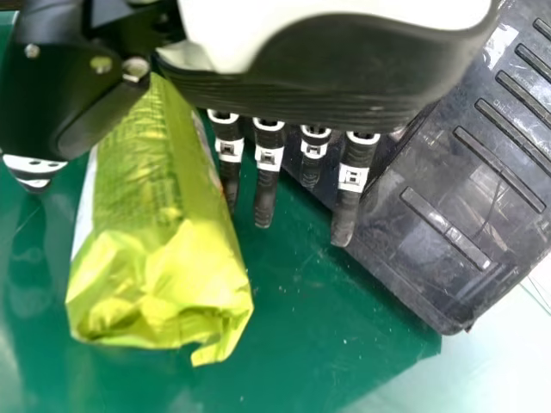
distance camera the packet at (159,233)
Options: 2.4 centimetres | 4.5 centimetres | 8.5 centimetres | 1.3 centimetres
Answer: 8.5 centimetres
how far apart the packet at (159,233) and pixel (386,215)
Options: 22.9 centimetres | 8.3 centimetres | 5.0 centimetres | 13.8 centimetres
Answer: 13.8 centimetres
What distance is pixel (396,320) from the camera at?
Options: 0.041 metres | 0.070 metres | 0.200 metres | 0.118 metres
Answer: 0.200 metres
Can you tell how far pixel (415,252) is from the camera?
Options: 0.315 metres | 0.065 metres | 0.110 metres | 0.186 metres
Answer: 0.186 metres
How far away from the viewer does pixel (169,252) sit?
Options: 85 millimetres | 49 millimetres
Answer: 85 millimetres
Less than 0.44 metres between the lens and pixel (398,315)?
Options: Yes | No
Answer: Yes
